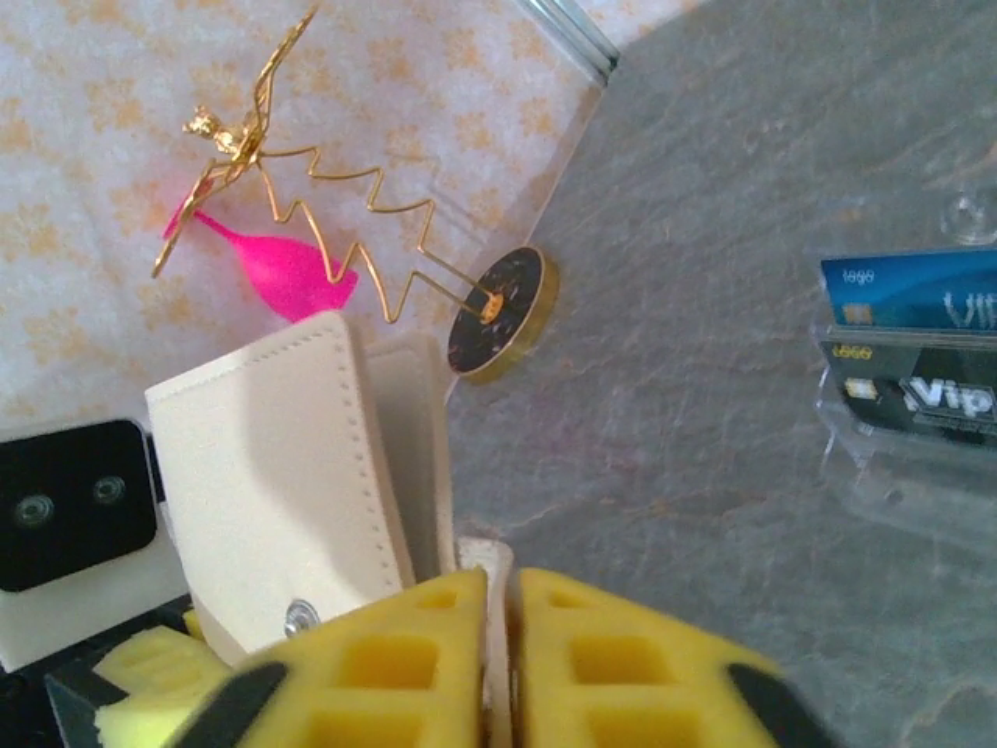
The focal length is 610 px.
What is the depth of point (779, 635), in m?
0.280
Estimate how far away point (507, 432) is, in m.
0.539
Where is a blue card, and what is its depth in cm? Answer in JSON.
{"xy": [943, 289], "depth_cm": 21.3}
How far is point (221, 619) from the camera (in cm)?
12.9
